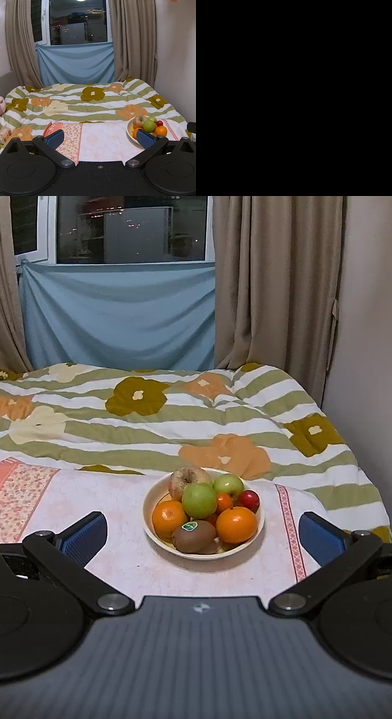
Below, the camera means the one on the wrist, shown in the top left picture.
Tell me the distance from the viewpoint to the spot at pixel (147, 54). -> roughly 56.1 inches
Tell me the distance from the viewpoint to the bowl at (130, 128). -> roughly 20.2 inches
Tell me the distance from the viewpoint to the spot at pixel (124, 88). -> roughly 55.5 inches
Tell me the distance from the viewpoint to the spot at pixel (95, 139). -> roughly 18.9 inches
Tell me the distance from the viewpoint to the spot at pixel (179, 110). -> roughly 41.7 inches
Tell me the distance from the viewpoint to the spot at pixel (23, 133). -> roughly 29.2 inches
